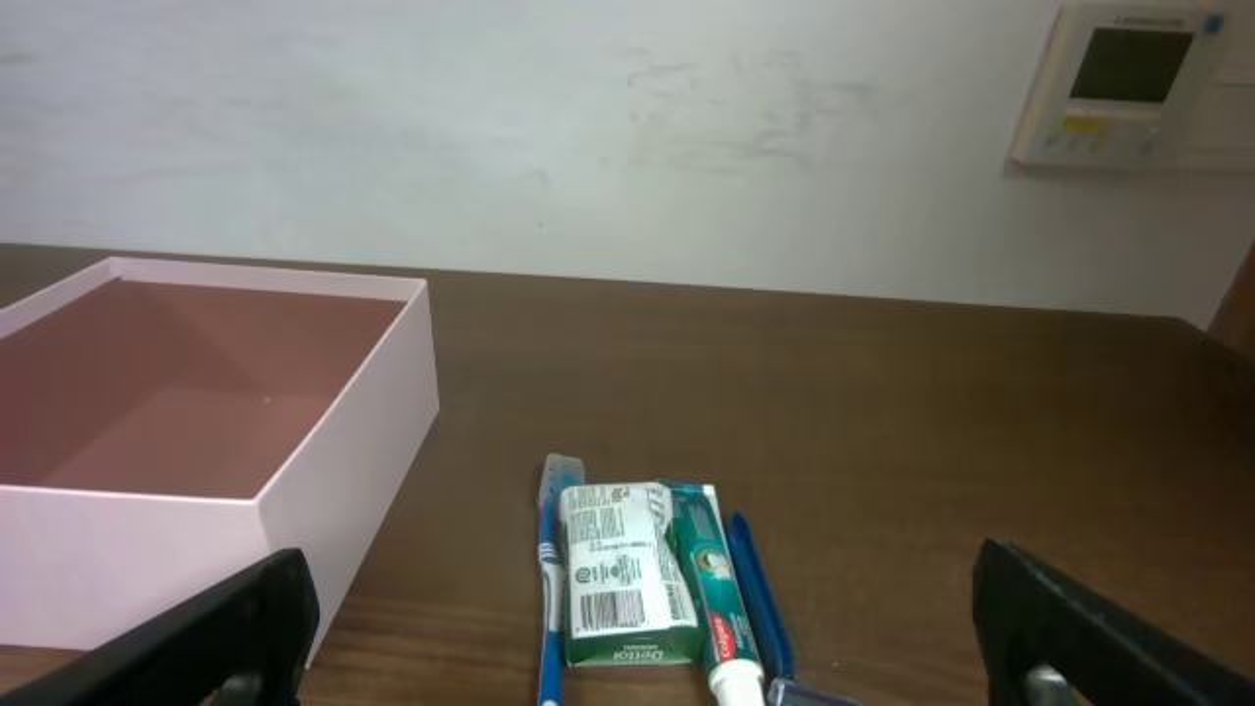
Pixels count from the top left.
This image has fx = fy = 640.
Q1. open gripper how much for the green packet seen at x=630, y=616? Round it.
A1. 5 centimeters

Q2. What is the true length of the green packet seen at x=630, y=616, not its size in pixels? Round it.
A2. 8 centimeters

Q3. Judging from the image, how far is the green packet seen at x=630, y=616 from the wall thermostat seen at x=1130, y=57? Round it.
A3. 60 centimeters

